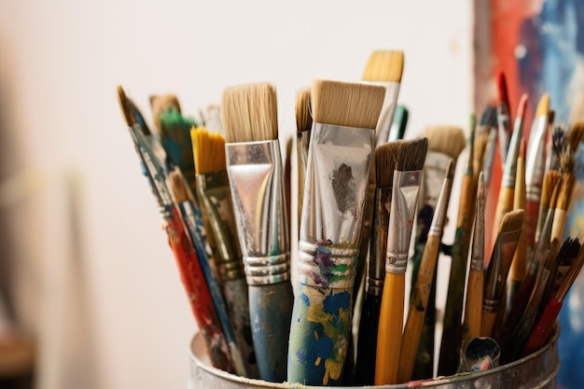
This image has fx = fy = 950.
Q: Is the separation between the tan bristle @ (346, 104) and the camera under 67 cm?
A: Yes
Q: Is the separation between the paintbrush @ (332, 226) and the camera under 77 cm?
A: Yes
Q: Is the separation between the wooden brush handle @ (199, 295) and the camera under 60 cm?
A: Yes
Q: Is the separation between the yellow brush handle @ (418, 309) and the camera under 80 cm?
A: Yes
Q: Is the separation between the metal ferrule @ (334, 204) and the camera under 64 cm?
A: Yes
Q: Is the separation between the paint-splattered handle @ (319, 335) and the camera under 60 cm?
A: Yes
